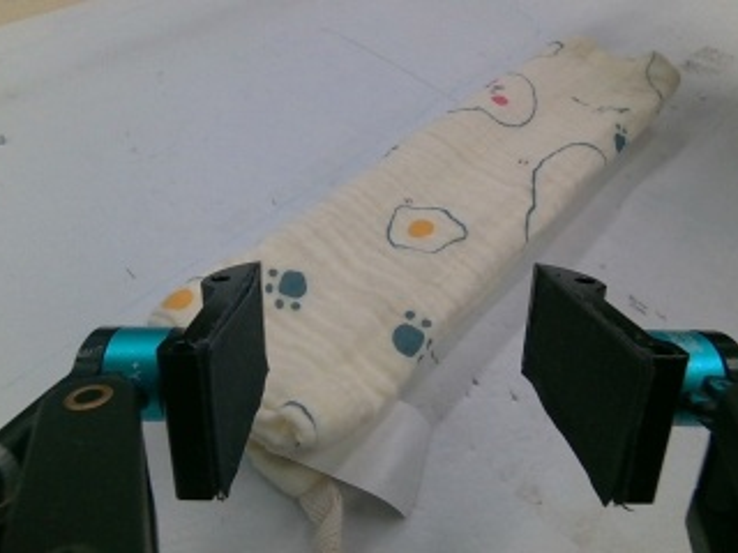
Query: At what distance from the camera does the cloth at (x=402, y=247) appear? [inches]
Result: 7.2
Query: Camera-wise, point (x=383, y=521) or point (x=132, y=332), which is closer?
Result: point (x=132, y=332)
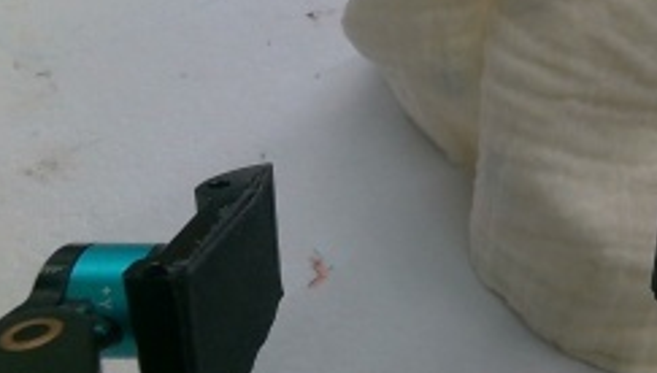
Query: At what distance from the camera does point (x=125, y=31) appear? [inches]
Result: 10.8
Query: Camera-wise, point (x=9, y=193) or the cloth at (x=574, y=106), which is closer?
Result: cloth at (x=574, y=106)
